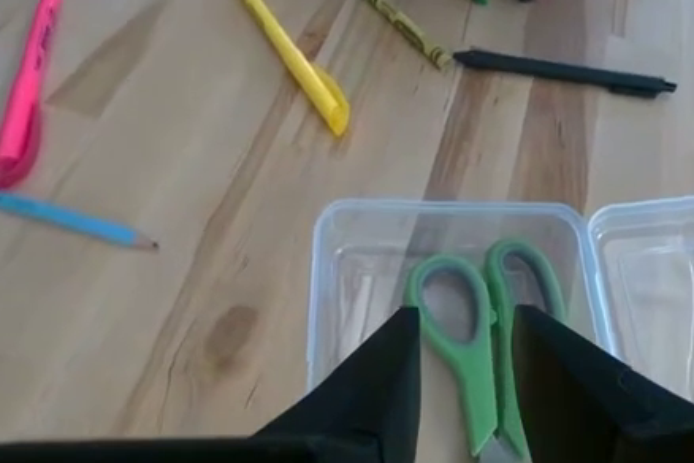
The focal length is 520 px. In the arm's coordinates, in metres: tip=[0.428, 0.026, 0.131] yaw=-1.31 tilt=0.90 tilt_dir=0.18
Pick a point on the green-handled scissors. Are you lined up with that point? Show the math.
Green-handled scissors: pixel (477, 357)
Where the gripper would land if it went straight down: (409, 441)
Error right in the picture ≈ 0.029 m
Error up in the picture ≈ 0.034 m
Picture right, in the arm's axes = (cos(yaw), sin(yaw)) = (cos(-1.31), sin(-1.31)) = (0.258, -0.966)
Picture up, in the arm's axes = (-sin(yaw), cos(yaw)) = (0.966, 0.258)
Move = error right × picture right + error up × picture up = 0.029 × (0.258, -0.966) + 0.034 × (0.966, 0.258) = (0.040, -0.019) m
Goal = tip + move = (0.428, 0.026) + (0.040, -0.019) = (0.468, 0.007) m
Length of the move = √(0.040² + (-0.019)²) = 0.044 m
Lined up (within 0.02 m)? 0.044 ≥ 0.02, so no
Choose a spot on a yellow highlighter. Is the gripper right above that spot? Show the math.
Yellow highlighter: pixel (316, 81)
Where the gripper would land if it went straight down: (409, 441)
Error right in the picture ≈ -0.058 m
Error up in the picture ≈ 0.190 m
Picture right, in the arm's axes = (cos(yaw), sin(yaw)) = (cos(-1.31), sin(-1.31)) = (0.258, -0.966)
Picture up, in the arm's axes = (-sin(yaw), cos(yaw)) = (0.966, 0.258)
Move = error right × picture right + error up × picture up = -0.058 × (0.258, -0.966) + 0.190 × (0.966, 0.258) = (0.169, 0.105) m
Goal = tip + move = (0.428, 0.026) + (0.169, 0.105) = (0.597, 0.131) m
Length of the move = √(0.169² + 0.105²) = 0.199 m
Lined up (within 0.02 m)? 0.199 ≥ 0.02, so no
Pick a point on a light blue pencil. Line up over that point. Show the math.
Light blue pencil: pixel (22, 206)
Where the gripper would land if it went straight down: (409, 441)
Error right in the picture ≈ -0.192 m
Error up in the picture ≈ 0.102 m
Picture right, in the arm's axes = (cos(yaw), sin(yaw)) = (cos(-1.31), sin(-1.31)) = (0.258, -0.966)
Picture up, in the arm's axes = (-sin(yaw), cos(yaw)) = (0.966, 0.258)
Move = error right × picture right + error up × picture up = -0.192 × (0.258, -0.966) + 0.102 × (0.966, 0.258) = (0.049, 0.212) m
Goal = tip + move = (0.428, 0.026) + (0.049, 0.212) = (0.477, 0.238) m
Length of the move = √(0.049² + 0.212²) = 0.218 m
Lined up to begin with (within 0.02 m)? 0.218 ≥ 0.02, so no
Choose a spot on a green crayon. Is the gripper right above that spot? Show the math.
Green crayon: pixel (431, 49)
Where the gripper would land if it went straight down: (409, 441)
Error right in the picture ≈ 0.011 m
Error up in the picture ≈ 0.231 m
Picture right, in the arm's axes = (cos(yaw), sin(yaw)) = (cos(-1.31), sin(-1.31)) = (0.258, -0.966)
Picture up, in the arm's axes = (-sin(yaw), cos(yaw)) = (0.966, 0.258)
Move = error right × picture right + error up × picture up = 0.011 × (0.258, -0.966) + 0.231 × (0.966, 0.258) = (0.226, 0.049) m
Goal = tip + move = (0.428, 0.026) + (0.226, 0.049) = (0.654, 0.075) m
Length of the move = √(0.226² + 0.049²) = 0.231 m
Lined up (within 0.02 m)? 0.231 ≥ 0.02, so no
